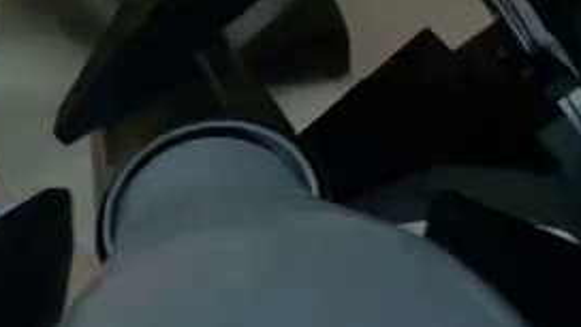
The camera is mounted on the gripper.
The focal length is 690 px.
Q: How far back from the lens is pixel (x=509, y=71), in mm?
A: Somewhere near 151 mm.
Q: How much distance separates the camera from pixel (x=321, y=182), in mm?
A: About 119 mm.
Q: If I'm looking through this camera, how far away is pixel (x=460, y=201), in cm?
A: Roughly 11 cm from the viewpoint.
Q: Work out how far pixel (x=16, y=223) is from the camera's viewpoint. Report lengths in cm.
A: Around 9 cm.
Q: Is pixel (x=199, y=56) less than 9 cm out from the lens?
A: no
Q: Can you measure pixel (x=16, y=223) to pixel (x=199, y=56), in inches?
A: They're about 2 in apart.
